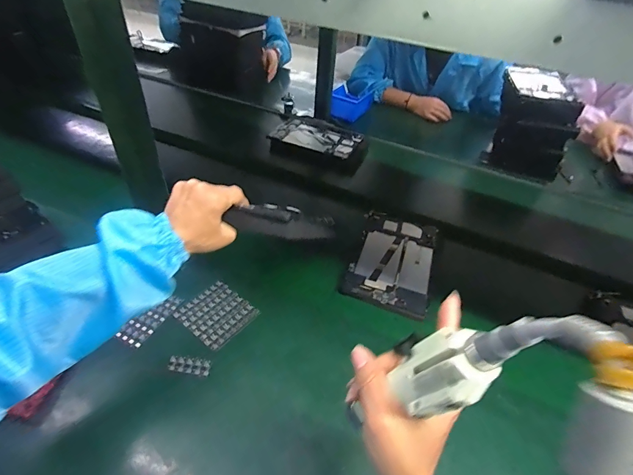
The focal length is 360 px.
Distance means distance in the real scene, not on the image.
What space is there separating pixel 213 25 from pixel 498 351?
123.8cm

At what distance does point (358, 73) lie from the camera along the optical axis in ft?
4.105

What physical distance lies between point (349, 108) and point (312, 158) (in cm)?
26.9

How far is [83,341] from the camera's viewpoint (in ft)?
1.264

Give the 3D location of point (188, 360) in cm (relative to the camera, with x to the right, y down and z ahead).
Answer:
(-18.1, 17.3, 50.3)

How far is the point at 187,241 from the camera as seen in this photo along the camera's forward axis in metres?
0.413

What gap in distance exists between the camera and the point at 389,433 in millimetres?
248

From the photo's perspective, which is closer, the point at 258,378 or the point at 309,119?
the point at 258,378

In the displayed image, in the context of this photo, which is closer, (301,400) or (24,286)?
(24,286)

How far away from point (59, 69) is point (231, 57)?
38.76 inches

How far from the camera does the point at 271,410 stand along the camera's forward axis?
18.32 inches

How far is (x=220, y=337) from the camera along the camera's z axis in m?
0.536

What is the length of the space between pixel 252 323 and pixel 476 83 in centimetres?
107.8

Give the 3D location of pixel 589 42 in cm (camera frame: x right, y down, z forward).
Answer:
(19.9, -14.2, 25.9)

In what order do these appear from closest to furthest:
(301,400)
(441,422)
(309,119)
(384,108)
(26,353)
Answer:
1. (441,422)
2. (26,353)
3. (301,400)
4. (309,119)
5. (384,108)

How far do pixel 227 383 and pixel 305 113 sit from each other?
0.879 meters

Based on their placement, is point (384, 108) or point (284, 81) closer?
point (384, 108)

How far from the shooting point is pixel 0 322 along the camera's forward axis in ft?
1.068

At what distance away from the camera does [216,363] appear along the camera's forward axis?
1.652ft

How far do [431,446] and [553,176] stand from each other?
3.072ft

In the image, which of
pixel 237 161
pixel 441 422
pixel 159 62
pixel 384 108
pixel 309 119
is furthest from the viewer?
pixel 159 62

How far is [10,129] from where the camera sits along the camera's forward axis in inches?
42.78

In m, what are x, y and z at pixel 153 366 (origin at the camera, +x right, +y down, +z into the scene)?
(-0.226, 0.179, 0.496)
